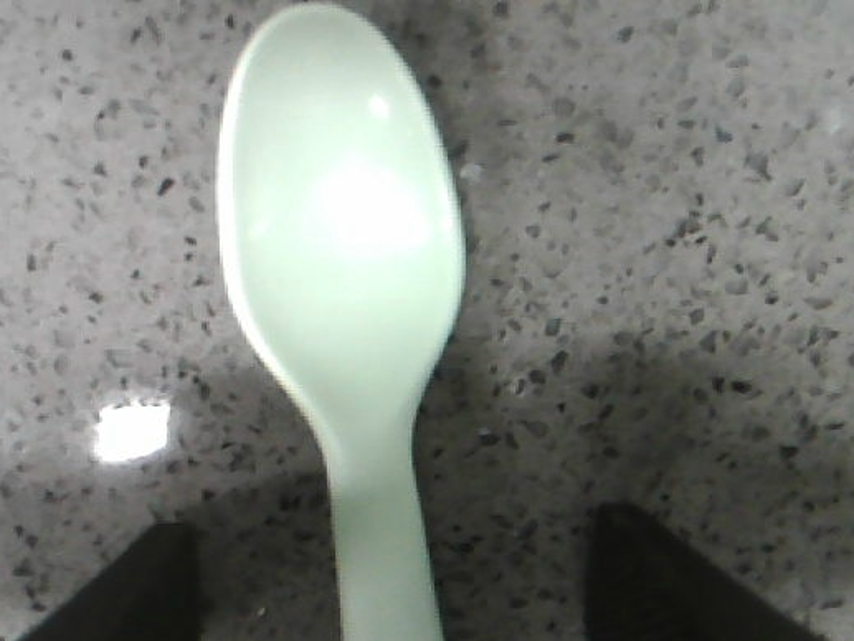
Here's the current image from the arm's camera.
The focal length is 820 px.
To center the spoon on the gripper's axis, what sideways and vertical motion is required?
Left: 0.7cm, up: 5.4cm

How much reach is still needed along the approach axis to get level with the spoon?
0.6cm

